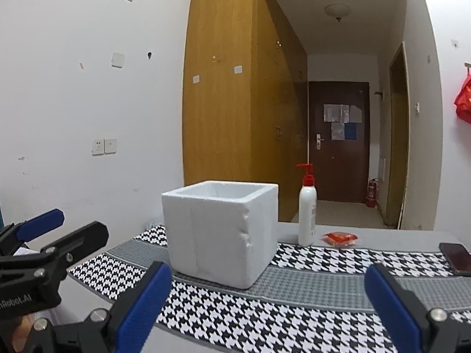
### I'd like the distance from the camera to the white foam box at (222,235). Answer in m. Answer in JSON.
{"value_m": 0.390}

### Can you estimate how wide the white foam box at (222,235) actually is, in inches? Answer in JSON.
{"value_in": 8.8}

